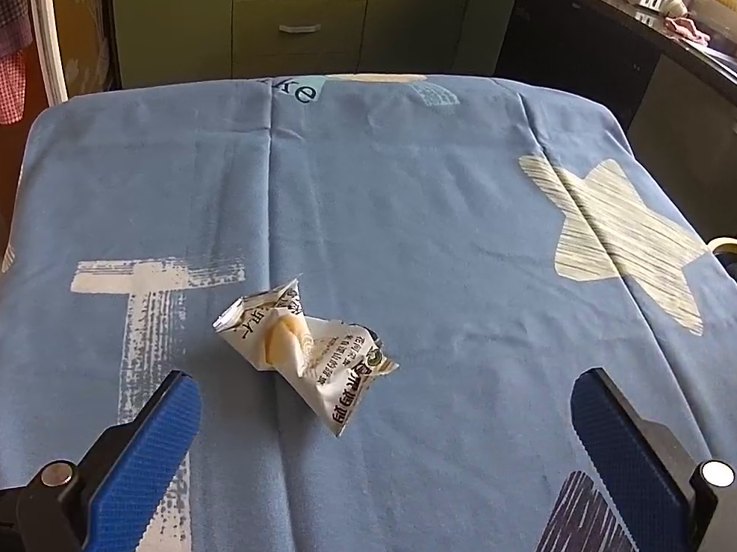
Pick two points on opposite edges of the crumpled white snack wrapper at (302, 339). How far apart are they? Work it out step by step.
True size: about 7.7 cm
Edge pixels: (249, 295), (365, 392)
Apparent size = sqrt((365 - 249)^2 + (392 - 295)^2) = 151 px
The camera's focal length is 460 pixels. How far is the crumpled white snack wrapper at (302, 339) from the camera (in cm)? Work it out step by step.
Depth = focal length * true size / apparent size = 460 * 7.7 / 151 = 23.5 cm
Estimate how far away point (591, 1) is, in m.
1.020
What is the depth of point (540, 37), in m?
1.247
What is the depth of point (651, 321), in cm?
30.1
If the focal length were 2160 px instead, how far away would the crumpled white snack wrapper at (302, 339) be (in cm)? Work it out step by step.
Depth = focal length * true size / apparent size = 2160 * 7.7 / 151 = 110.1 cm
